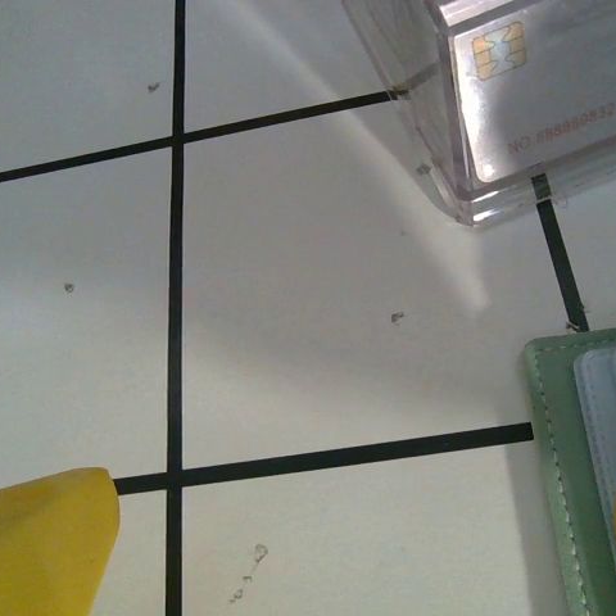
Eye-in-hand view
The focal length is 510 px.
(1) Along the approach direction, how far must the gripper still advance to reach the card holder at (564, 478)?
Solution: approx. 0.010 m
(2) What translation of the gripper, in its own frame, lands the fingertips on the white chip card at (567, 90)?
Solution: 0.046 m right, 0.066 m up, 0.056 m forward
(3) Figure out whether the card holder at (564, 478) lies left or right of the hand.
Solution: right
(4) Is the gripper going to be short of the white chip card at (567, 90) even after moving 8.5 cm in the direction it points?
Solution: no
